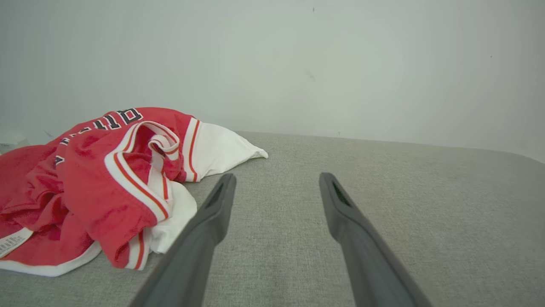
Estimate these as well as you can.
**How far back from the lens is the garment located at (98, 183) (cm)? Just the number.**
17.1

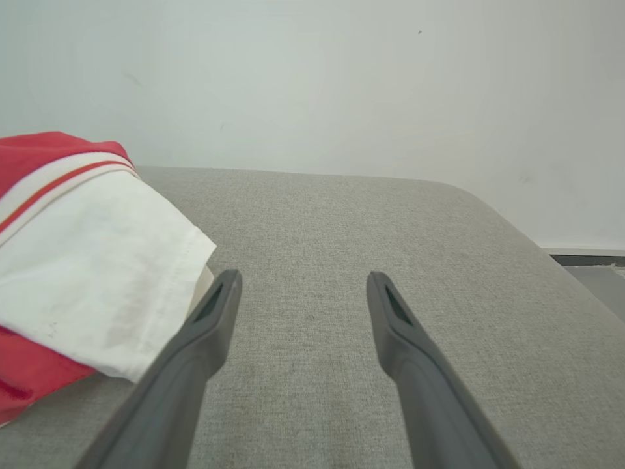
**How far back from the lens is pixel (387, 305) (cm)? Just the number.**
8.8

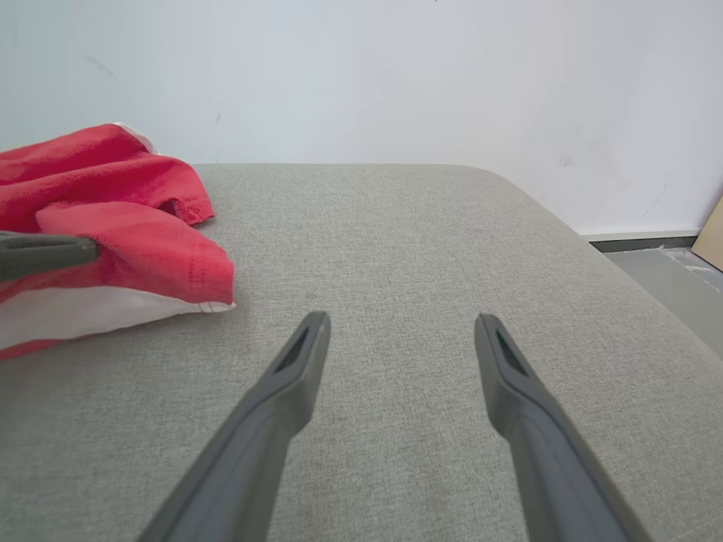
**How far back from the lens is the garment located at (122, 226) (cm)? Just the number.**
20.4

